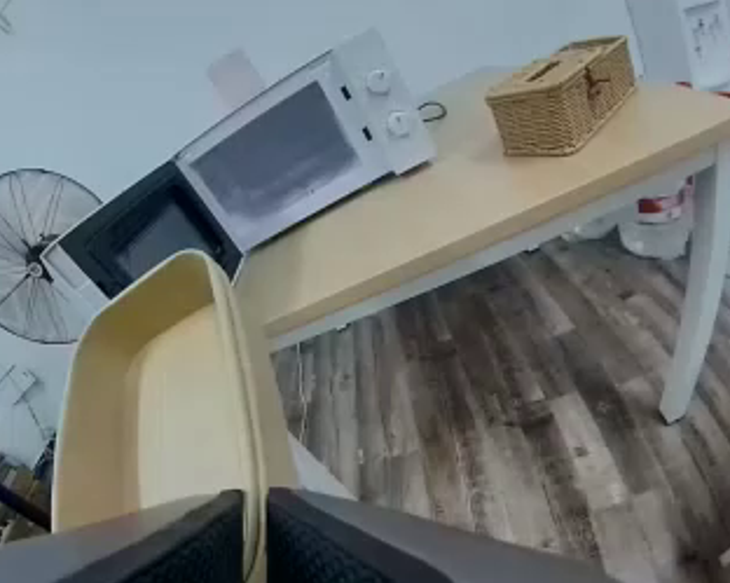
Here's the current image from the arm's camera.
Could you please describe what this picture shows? A gripper holds a pale yellow, tray-like container near a table that has an open microwave and a woven basket on it, with a fan off to the left.
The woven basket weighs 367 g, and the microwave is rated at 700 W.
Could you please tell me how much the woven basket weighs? 367 g
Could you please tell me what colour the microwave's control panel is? The microwave's control panel is white.
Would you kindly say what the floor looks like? The floor has a wood-plank look in mottled greys and browns.
please estimate depth for point [291, 172]
(Unit: centimeters) Leave out the unit. 70.0
Which sits in front relative to the camera, point [340, 361] or the microwave near [312, 139]? microwave near [312, 139]
When you look at this picture and think about how far things are from the camera, which would you say is nearer, point [335, 221] or point [410, 495]? point [335, 221]
